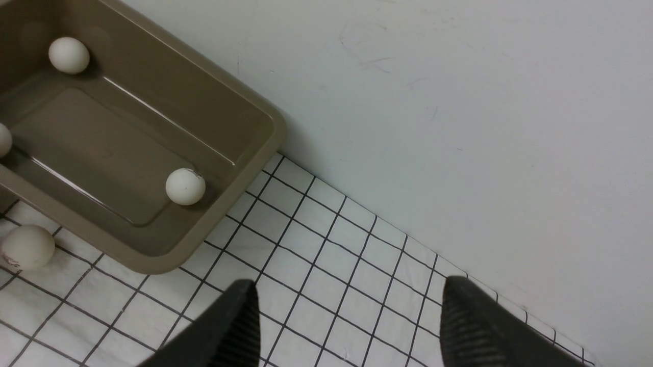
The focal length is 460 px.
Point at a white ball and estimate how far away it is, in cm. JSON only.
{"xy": [69, 55], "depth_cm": 51.4}
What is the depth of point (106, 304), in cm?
43.2
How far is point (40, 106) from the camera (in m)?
0.506
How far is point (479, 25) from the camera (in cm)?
38.0
